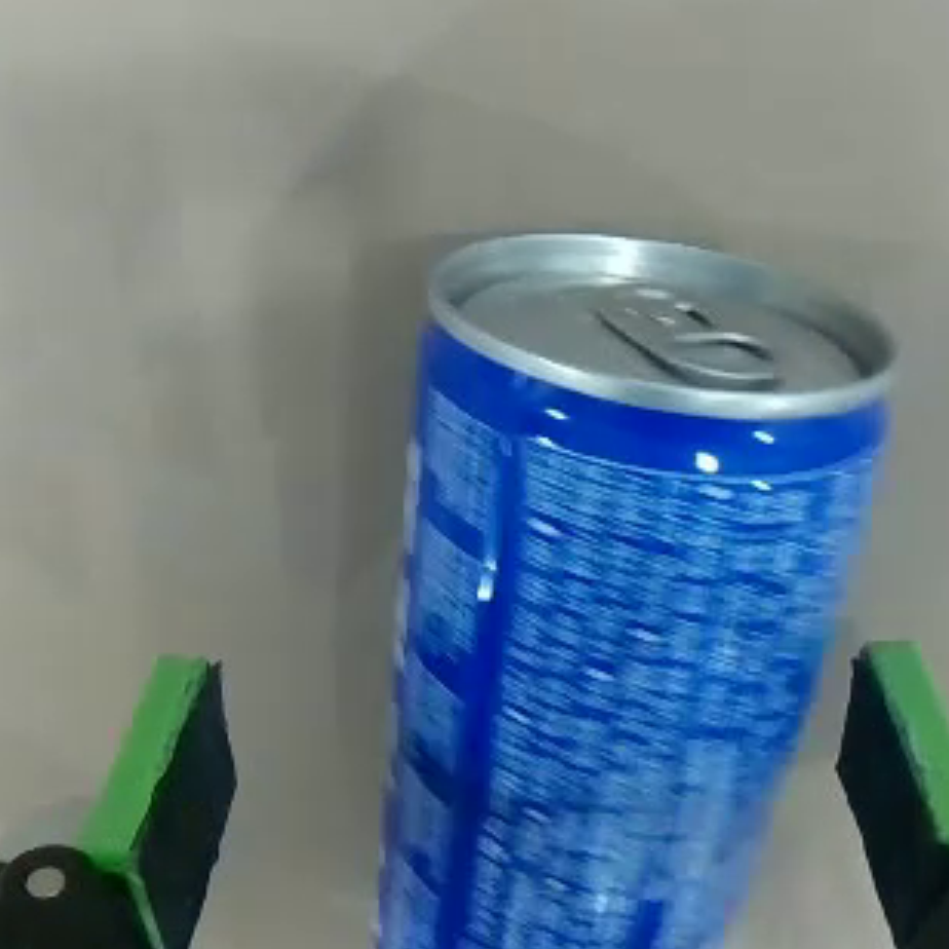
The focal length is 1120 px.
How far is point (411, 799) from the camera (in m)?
0.12
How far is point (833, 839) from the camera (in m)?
0.17
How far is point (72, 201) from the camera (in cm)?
14.6
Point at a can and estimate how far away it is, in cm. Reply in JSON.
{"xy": [651, 420], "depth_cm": 10.0}
